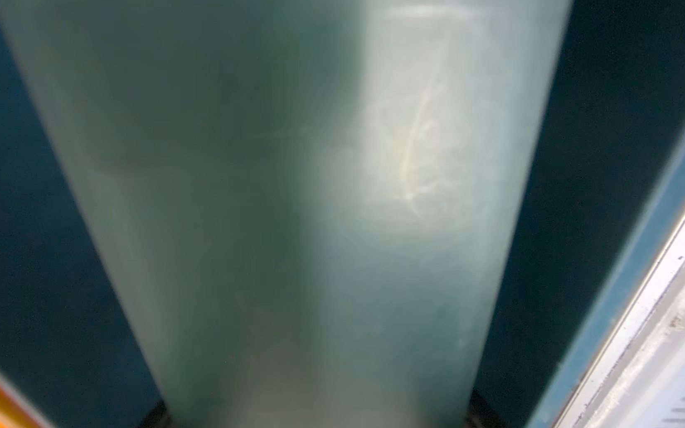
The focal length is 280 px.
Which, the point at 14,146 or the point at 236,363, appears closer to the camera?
the point at 236,363

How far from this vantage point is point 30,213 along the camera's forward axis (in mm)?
80

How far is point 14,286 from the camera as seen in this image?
0.254 ft

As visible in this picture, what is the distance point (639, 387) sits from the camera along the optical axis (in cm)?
17.7

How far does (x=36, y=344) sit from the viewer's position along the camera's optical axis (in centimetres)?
8.4

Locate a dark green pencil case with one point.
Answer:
(315, 169)

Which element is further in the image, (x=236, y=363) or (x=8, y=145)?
(x=8, y=145)

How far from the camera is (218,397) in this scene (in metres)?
0.056

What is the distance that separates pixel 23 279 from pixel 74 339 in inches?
1.13

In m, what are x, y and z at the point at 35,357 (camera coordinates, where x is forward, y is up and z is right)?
(0.084, -0.044, -0.101)

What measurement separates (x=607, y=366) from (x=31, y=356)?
266 millimetres

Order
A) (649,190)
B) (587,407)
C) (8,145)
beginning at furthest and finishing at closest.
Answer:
(587,407) > (8,145) > (649,190)

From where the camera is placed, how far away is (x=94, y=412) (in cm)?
10.3

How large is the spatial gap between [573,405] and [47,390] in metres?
0.268

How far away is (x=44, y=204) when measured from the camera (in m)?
0.084

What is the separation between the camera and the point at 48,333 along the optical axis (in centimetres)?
8.7

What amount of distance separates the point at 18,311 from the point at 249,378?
85 mm

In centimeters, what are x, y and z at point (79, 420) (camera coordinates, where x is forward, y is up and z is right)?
(9.8, -7.3, -10.0)
